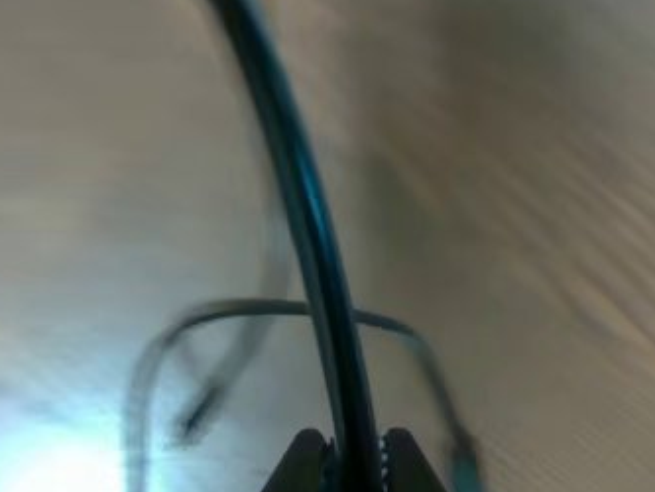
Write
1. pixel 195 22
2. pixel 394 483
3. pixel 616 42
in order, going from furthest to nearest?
pixel 616 42 > pixel 195 22 > pixel 394 483

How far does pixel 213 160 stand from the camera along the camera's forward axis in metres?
0.316

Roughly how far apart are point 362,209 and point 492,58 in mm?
108

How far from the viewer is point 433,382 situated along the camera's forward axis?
318 mm

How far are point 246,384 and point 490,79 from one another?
20.0 centimetres

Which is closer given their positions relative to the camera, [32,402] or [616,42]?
[32,402]

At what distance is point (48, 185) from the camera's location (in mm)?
307

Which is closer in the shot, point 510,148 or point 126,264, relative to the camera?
point 126,264

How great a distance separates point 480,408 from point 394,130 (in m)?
0.147

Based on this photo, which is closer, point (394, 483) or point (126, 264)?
point (394, 483)

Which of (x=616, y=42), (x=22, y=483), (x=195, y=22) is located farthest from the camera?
(x=616, y=42)

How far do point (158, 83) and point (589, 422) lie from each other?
0.277 metres

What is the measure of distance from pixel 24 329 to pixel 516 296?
23.9 centimetres

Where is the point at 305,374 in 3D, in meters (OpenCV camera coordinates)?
(-0.010, 0.063, 0.313)

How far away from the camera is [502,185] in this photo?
329mm

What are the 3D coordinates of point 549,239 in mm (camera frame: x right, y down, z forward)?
(117, -4, 330)

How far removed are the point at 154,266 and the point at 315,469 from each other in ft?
0.801

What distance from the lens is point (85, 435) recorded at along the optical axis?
0.300 metres

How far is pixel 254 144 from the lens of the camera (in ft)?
1.044

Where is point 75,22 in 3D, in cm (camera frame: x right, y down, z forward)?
(-12.2, -10.9, 31.4)

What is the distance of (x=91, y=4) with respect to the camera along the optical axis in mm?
316

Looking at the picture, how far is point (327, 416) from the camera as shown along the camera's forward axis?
0.312 metres

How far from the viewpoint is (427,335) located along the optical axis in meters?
0.319
